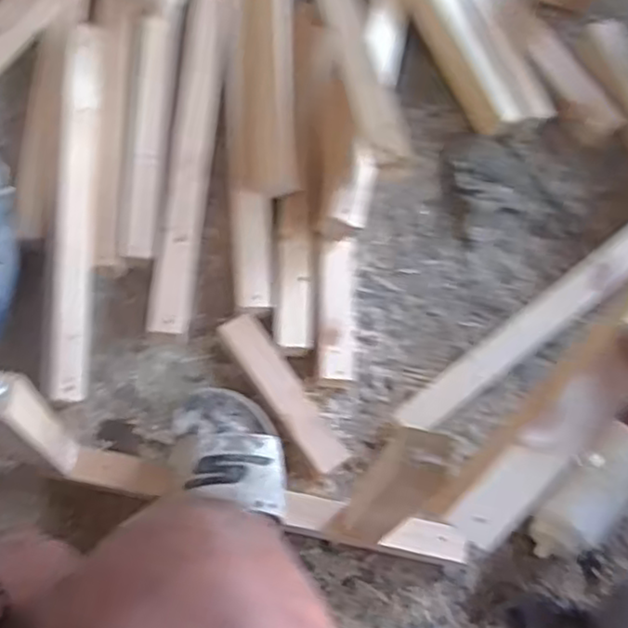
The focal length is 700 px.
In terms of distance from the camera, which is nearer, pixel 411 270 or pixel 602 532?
pixel 602 532

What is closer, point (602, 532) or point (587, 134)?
point (602, 532)

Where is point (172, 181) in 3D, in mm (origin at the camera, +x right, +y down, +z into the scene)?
(-163, -147, 801)

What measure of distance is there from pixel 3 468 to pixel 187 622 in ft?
1.893

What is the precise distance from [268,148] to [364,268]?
17.2cm

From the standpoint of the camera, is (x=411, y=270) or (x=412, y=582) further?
(x=411, y=270)

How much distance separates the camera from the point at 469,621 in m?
0.703

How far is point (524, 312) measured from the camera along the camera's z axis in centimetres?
78.8

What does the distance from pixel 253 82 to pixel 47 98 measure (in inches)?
9.22

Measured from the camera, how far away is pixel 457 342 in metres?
0.822

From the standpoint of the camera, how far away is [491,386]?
74.4 centimetres

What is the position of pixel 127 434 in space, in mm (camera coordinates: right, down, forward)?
(-200, 129, 716)

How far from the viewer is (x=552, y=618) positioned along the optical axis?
2.275 ft

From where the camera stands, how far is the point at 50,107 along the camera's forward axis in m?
0.791

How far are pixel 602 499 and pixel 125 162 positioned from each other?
0.606 metres

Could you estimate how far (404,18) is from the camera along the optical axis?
0.906m

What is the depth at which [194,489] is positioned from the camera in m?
0.611

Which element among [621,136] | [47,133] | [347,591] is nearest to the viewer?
[347,591]

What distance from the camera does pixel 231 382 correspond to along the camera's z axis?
769mm

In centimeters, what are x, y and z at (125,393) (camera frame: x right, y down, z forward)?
(-20.4, 8.6, 72.7)

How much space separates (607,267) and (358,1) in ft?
1.347

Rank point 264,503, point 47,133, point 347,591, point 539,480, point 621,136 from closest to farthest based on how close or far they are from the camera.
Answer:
point 539,480, point 264,503, point 347,591, point 47,133, point 621,136

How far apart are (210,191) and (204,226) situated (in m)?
0.041
